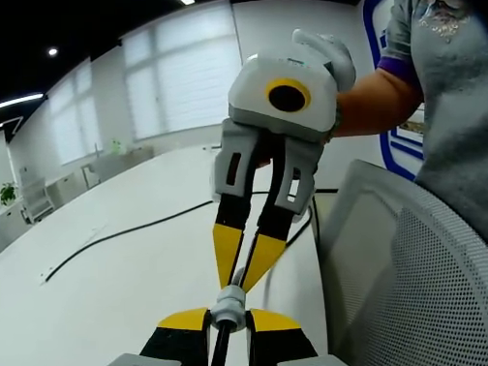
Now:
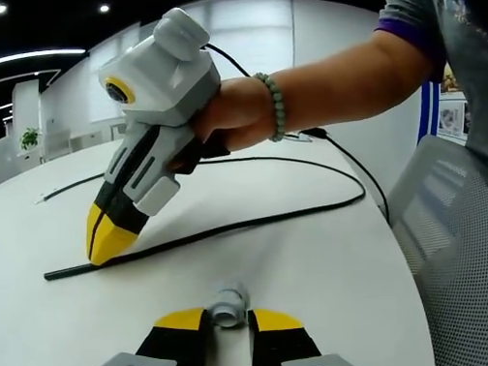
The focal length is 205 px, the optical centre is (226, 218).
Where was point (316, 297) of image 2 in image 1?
[236, 343]
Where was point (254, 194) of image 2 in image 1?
[202, 253]
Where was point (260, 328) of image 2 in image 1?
on the gripper
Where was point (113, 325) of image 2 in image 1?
out of view
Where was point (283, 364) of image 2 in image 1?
on the gripper
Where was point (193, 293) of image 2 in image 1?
hidden
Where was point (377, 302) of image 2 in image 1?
hidden
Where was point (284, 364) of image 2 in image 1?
on the gripper
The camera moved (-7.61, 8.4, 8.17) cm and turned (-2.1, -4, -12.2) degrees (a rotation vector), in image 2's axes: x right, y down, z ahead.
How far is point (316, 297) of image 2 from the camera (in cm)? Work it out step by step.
Same point in image 1: (236, 343)
Lens distortion: too large to triangulate
Depth by eye ≈ 14.2 cm
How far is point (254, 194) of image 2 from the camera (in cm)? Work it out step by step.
Same point in image 1: (202, 253)
Lens distortion: small
Corrected for the turn = (202, 253) rotated by (2.1, 4, 12.2) degrees = (210, 241)
Disparity in y = 241 − 194 = 47 px
Pixels from centre = 241 − 218 = 23 px
Depth = (focal length × move down − pixels from centre × move ahead) / disparity = (205 × 8.4 − 23 × 8.17) / 47 = (1722 − 187.91) / 47 = 1534.09 / 47 = 32.6 cm
